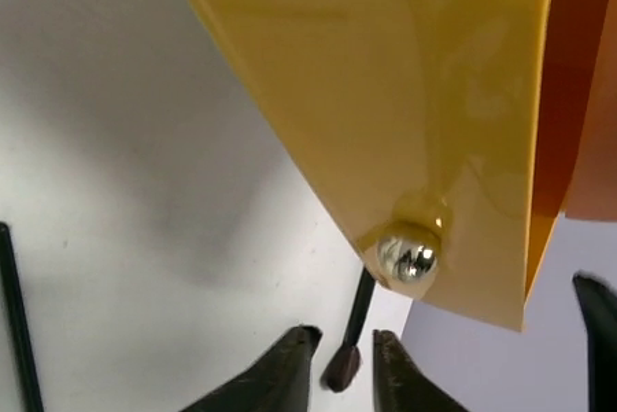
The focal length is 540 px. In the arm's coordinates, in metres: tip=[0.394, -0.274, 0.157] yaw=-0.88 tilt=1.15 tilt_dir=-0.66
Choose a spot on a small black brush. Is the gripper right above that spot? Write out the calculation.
Small black brush: pixel (339, 368)
Spot straight below the gripper: (6, 225)
Gap right in the image ≈ 0.219 m
Gap up in the image ≈ -0.292 m
Image right, in the arm's axes = (cos(yaw), sin(yaw)) = (cos(-0.88), sin(-0.88)) = (0.637, -0.771)
Image up, in the arm's axes = (-sin(yaw), cos(yaw)) = (0.771, 0.637)
Move = gap right * image right + gap up * image up = 0.219 * (0.637, -0.771) + (-0.292) * (0.771, 0.637) = (-0.086, -0.355) m
New position = tip + move = (0.394, -0.274) + (-0.086, -0.355) = (0.308, -0.629) m
Distance to move = sqrt((-0.086)^2 + (-0.355)^2) = 0.365 m
Lined up (within 0.02 m)? 0.365 >= 0.02, so no
